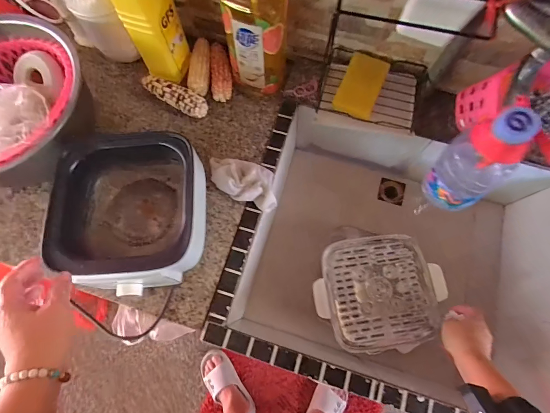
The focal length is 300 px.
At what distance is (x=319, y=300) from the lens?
615 mm

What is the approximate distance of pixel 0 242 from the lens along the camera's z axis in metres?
0.573

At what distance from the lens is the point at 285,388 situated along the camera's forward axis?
3.695 feet

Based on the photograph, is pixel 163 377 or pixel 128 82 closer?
pixel 128 82

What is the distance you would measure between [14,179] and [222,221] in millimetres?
428

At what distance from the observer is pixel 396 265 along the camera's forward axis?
26.00 inches

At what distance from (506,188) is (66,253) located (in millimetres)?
945

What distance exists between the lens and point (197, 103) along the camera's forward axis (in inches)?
24.28

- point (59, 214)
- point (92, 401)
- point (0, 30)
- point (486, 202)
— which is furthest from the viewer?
point (92, 401)

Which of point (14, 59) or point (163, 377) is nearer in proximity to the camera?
point (14, 59)

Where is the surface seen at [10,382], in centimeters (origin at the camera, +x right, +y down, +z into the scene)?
(-25.2, 16.8, 29.0)

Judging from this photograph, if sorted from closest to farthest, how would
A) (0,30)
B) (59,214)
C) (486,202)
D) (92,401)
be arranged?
(59,214) < (0,30) < (486,202) < (92,401)

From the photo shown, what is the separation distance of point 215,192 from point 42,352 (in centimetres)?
36.0

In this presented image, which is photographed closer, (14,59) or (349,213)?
(14,59)

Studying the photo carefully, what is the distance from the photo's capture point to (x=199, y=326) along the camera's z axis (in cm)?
52.8

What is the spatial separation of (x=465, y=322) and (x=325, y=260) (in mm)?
265

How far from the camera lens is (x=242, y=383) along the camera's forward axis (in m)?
1.143

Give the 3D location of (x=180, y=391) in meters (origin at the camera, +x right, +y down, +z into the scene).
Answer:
(-0.362, 0.707, 1.162)

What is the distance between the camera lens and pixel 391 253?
66.9cm

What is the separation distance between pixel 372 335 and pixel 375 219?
35.0 cm

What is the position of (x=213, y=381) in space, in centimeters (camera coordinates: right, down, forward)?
(-21.9, 62.7, 109.0)

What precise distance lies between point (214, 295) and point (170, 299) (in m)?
0.077

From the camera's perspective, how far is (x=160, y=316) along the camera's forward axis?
52.9 cm
